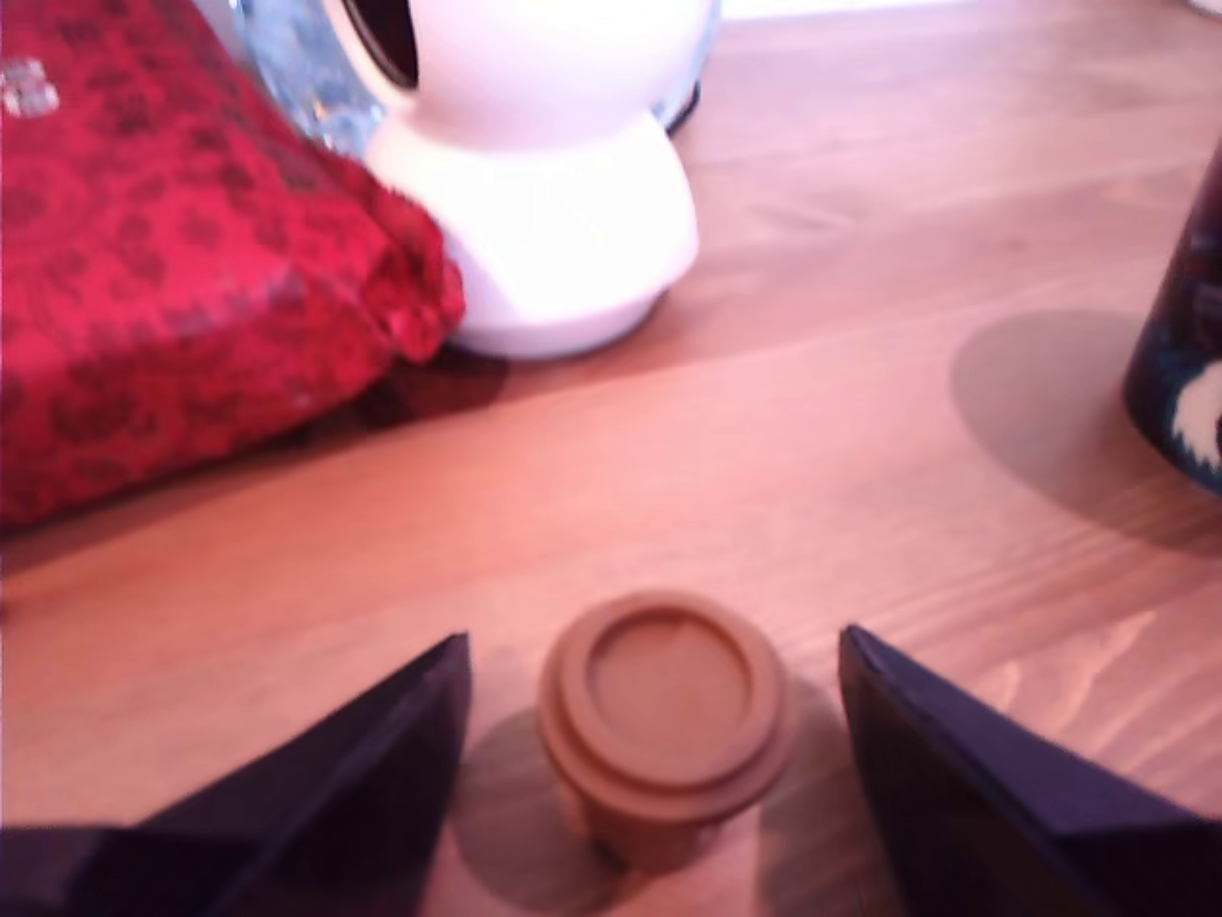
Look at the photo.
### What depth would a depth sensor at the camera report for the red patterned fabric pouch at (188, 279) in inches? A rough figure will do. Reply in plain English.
The camera's distance to the red patterned fabric pouch at (188, 279) comes out to 5 inches.

